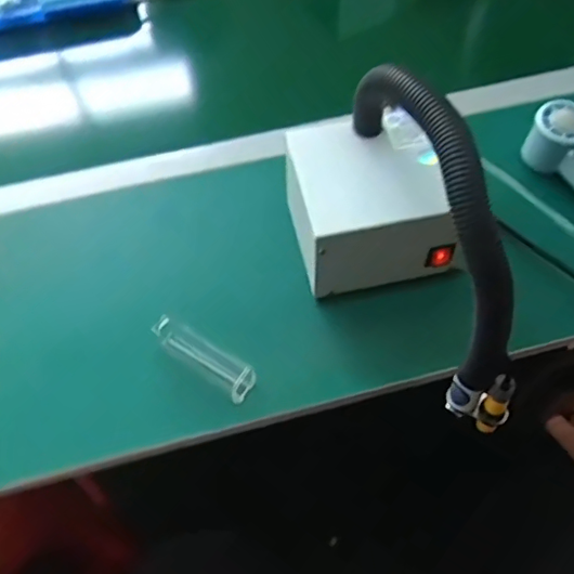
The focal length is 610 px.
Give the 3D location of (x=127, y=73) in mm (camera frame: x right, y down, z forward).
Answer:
(-454, -608, 1748)

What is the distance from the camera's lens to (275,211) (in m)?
0.627

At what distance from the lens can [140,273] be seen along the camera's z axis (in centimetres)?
63.2

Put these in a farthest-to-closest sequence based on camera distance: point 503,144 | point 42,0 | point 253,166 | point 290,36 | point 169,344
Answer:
point 290,36, point 42,0, point 503,144, point 253,166, point 169,344

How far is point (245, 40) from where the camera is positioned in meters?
1.270

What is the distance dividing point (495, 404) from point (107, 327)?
0.380 metres

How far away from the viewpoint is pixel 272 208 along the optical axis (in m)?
0.627

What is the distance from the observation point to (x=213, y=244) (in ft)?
2.046

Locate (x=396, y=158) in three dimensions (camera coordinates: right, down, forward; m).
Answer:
(0.101, -0.118, 0.565)

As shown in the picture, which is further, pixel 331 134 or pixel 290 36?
pixel 290 36

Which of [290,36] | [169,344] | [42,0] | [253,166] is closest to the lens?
[169,344]

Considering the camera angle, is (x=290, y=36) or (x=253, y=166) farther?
(x=290, y=36)

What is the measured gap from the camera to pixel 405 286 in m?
0.613

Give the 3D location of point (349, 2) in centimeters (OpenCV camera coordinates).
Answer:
(10.0, -45.5, 98.4)

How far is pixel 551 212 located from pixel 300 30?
0.701m

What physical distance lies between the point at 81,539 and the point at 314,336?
41.0 centimetres

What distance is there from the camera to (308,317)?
24.30 inches

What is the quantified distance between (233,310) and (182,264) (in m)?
0.070

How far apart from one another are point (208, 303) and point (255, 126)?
970 millimetres

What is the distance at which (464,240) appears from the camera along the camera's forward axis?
43.6cm

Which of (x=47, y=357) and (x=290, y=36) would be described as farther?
(x=290, y=36)

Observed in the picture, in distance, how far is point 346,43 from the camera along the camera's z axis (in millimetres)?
1075

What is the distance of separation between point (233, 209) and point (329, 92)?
2.347 ft
